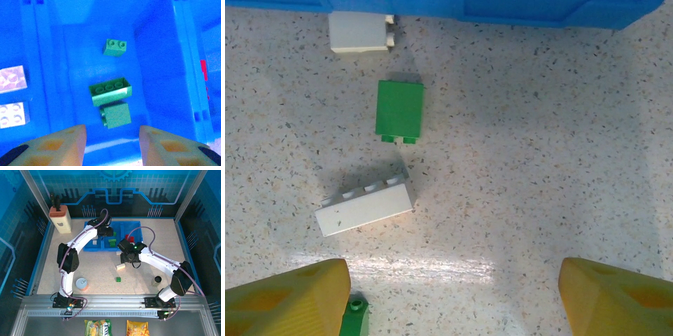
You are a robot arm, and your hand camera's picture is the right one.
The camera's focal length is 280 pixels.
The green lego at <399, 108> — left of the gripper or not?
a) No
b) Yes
b) Yes
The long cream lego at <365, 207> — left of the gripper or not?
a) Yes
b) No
a) Yes
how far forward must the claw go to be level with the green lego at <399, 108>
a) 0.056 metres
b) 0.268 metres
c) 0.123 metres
c) 0.123 metres
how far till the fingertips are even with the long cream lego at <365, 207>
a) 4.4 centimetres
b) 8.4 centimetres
b) 8.4 centimetres
